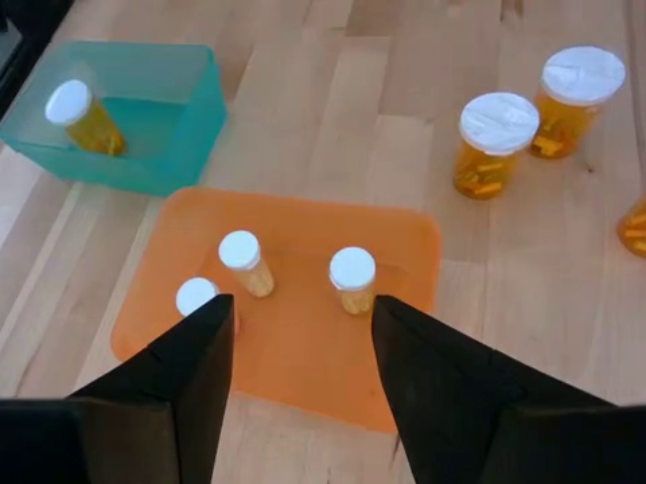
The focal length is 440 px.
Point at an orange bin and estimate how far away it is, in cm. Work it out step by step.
Position in the image: (292, 242)
Edges: (252, 395), (306, 201)
Size in pixels = √((306 − 252)² + (395 − 201)²) = 201 px
True size ≈ 14.1 cm
Depth = focal length × true size ÷ size in pixels = 440 × 14.1 ÷ 201 = 30.9 cm
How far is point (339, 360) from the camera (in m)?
0.301
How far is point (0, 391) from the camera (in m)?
0.353
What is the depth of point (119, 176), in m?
0.386
